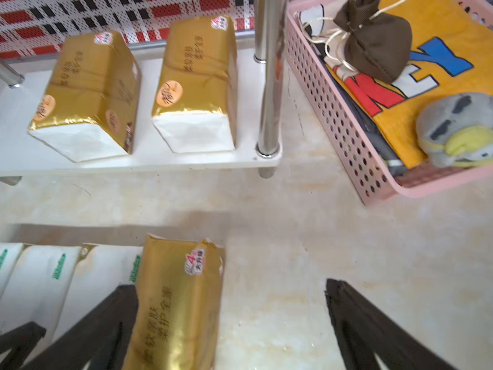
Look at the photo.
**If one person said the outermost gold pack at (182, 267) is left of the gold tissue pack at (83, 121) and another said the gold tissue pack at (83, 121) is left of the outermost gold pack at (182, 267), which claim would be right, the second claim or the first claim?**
The second claim

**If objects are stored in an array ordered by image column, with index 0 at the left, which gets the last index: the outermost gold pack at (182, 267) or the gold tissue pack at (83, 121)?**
The outermost gold pack

